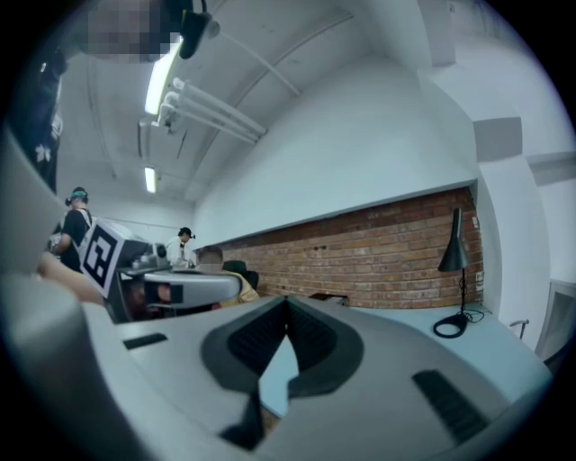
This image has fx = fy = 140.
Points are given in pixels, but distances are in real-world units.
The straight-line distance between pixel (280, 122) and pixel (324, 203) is 1.3 meters.
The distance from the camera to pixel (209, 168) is 2.7 meters.
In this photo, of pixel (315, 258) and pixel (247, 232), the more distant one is pixel (247, 232).
